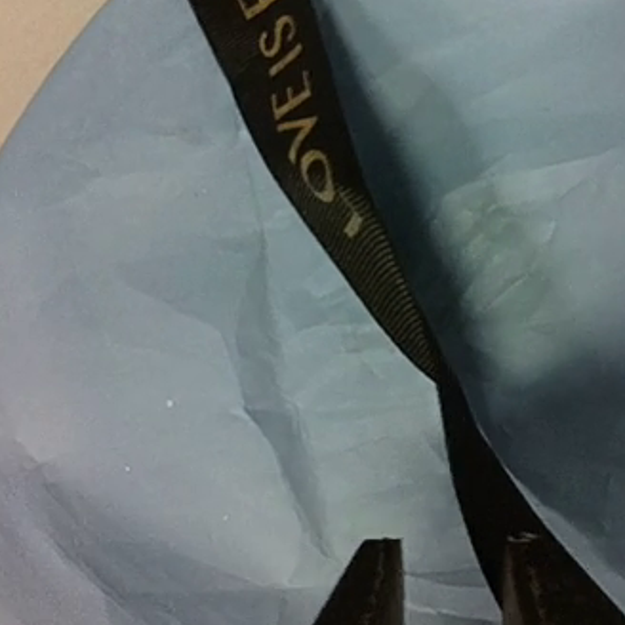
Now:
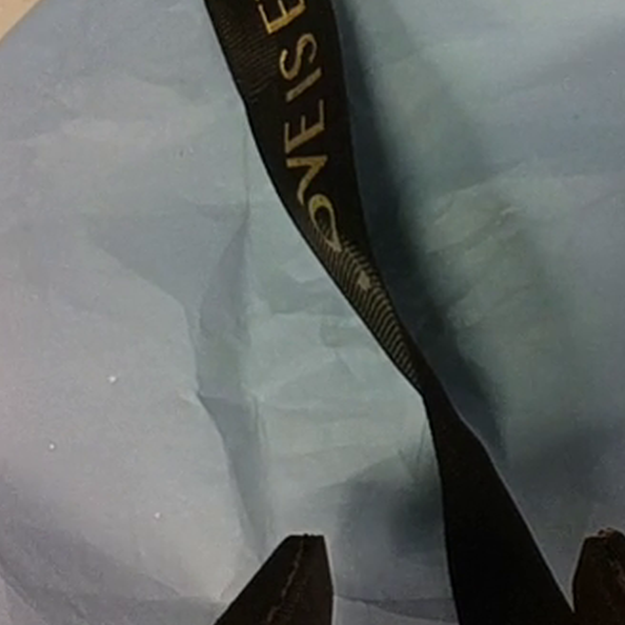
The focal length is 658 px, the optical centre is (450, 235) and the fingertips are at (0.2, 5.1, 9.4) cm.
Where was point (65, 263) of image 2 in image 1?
[112, 308]
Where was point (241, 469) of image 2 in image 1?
[291, 470]
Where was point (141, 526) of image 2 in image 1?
[212, 529]
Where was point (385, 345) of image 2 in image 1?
[401, 345]
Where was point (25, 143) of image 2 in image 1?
[59, 207]
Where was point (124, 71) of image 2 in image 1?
[135, 128]
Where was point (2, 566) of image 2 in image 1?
[99, 579]
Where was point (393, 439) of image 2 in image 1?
[420, 428]
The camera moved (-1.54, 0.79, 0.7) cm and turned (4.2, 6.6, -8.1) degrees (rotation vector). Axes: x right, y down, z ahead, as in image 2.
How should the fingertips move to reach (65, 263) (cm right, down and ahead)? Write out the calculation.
Same point in image 1: (112, 308)
Lens distortion: too large to triangulate
Depth ≈ 11.6 cm
Right of the camera ≈ -7.7 cm
Down from the camera ≈ 0.6 cm
From the fingertips = (right, down, depth) - fingertips = (-7.7, 0.6, 11.6) - (0.2, 5.1, 9.4) = (-7.9, -4.5, 2.2) cm
Between the fingers? no
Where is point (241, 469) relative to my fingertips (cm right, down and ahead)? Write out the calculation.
Same point in image 1: (291, 470)
Lens distortion: large, but it has little effect on this depth
Without the rotation = (291, 470) rotated by (-4.2, -6.6, 8.1) degrees = (164, 504)
Disparity in x = 164 - 241 = -77 px
Pixels from centre = 164 - 450 = -286 px
Depth = (focal length · move right - pixels from centre · move ahead) / disparity = (658 · (-1.54) - (-286) · 0.7) / (-77) = (-1013.32 - (-200.2)) / (-77) = -813.12 / (-77) = 10.6 cm
Right of the camera ≈ -3.6 cm
Down from the camera ≈ 4.1 cm
From the fingertips = (right, down, depth) - fingertips = (-3.6, 4.1, 10.6) - (0.2, 5.1, 9.4) = (-3.8, -1.0, 1.2) cm
Between the fingers? maybe
